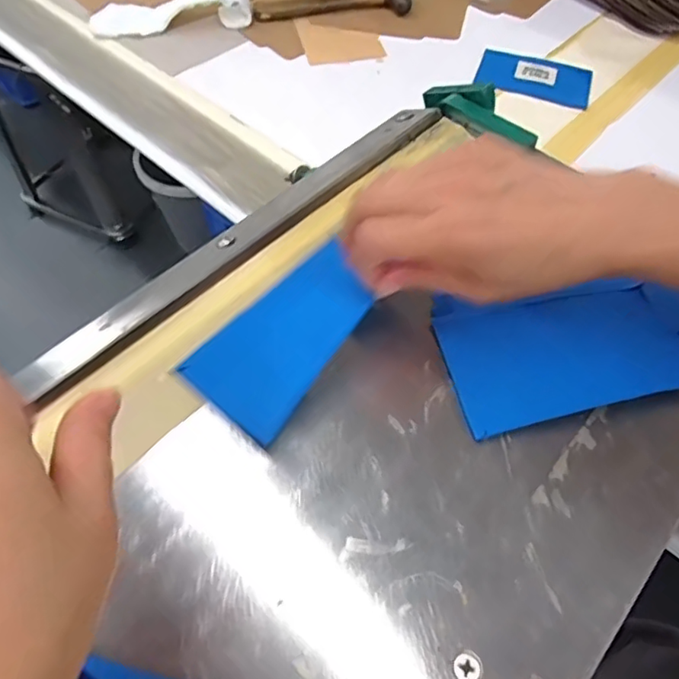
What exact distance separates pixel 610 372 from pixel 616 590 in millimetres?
115

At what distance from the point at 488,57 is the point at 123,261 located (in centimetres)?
123.6

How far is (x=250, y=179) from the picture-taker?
2.265ft

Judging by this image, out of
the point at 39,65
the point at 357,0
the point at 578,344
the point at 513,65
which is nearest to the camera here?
the point at 578,344

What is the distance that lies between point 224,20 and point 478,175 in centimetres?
66.4

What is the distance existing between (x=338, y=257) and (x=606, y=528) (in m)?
0.197

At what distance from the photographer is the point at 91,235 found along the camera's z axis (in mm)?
1618

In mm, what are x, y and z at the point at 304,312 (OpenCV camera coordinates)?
(-19, -15, 312)

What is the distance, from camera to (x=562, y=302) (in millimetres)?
320

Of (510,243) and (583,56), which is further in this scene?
(583,56)

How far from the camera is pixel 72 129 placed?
4.698 feet

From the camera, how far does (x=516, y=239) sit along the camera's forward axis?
0.816 feet

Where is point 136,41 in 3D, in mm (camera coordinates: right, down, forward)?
(-267, -393, 769)

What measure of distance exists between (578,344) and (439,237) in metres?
0.120

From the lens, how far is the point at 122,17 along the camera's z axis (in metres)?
0.764

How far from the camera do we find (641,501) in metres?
0.278

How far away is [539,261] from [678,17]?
2.378ft

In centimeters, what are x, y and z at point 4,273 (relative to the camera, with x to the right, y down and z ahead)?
(-109.5, -21.6, 192.0)

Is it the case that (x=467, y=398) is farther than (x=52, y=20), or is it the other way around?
(x=52, y=20)

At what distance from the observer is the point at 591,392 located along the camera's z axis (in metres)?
0.304

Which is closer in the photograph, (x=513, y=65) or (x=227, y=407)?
(x=227, y=407)

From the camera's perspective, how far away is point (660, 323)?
31.8 centimetres

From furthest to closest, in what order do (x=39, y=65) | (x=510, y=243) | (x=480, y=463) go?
1. (x=39, y=65)
2. (x=480, y=463)
3. (x=510, y=243)
